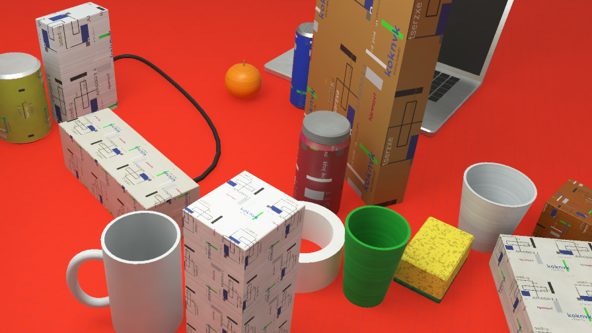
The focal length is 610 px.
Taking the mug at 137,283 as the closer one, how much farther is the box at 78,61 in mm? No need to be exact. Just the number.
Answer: 302
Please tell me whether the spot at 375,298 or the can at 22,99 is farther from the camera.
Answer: can at 22,99
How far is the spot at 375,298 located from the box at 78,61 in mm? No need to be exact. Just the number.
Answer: 529
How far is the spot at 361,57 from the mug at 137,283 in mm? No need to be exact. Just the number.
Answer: 386
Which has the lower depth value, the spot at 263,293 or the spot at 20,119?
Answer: spot at 263,293
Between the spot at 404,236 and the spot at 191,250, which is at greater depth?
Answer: spot at 404,236
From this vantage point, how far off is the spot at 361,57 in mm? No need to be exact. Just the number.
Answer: 755
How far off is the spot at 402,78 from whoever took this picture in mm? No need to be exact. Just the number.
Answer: 695
